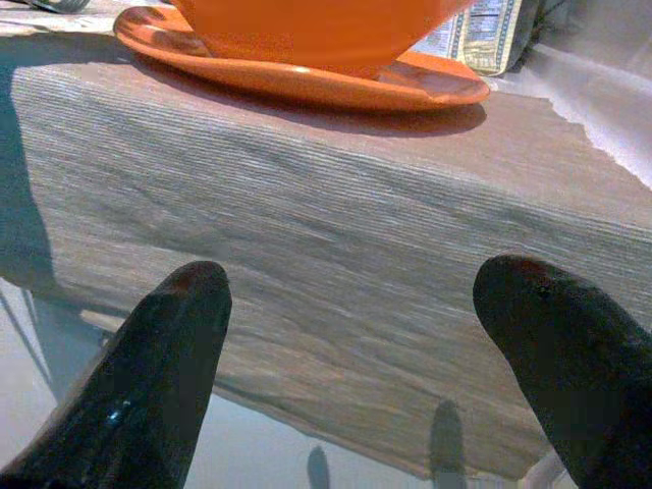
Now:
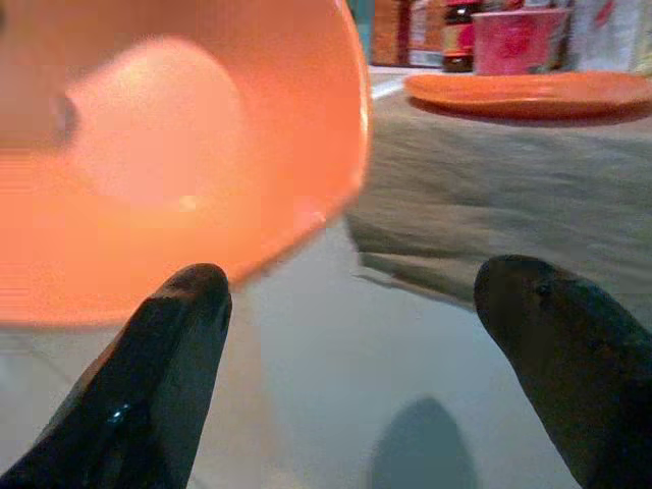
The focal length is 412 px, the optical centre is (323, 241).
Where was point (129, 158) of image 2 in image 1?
out of view
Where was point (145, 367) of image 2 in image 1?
on the gripper
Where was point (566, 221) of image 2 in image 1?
[326, 297]
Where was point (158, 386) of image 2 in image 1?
on the gripper
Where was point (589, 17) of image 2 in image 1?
out of view
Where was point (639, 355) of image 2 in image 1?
on the gripper
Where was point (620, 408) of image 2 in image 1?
on the gripper
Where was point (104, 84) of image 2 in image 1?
out of view
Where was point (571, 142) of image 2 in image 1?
[325, 163]
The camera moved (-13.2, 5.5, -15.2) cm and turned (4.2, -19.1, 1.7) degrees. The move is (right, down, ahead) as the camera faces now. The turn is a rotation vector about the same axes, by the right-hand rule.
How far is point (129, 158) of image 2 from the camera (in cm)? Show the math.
Same point in image 1: out of view, so can't triangulate
Depth by eye ≈ 19.5 cm
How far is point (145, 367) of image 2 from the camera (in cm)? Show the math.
Same point in image 1: it moves with the camera, so can't triangulate
Depth by eye ≈ 6.2 cm
